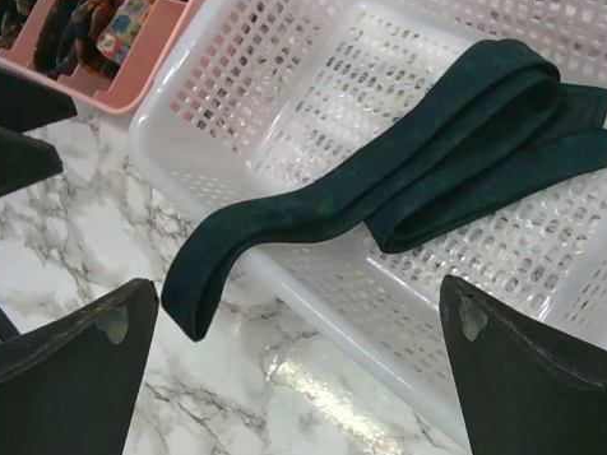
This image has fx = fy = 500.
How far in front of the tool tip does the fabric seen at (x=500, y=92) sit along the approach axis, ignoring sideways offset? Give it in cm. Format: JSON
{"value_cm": 18.8}
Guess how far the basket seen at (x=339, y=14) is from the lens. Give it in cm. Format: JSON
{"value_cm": 44.3}
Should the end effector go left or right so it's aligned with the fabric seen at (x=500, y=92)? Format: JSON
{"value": "right"}
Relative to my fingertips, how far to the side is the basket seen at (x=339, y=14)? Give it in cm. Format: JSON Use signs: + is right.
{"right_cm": 3.0}
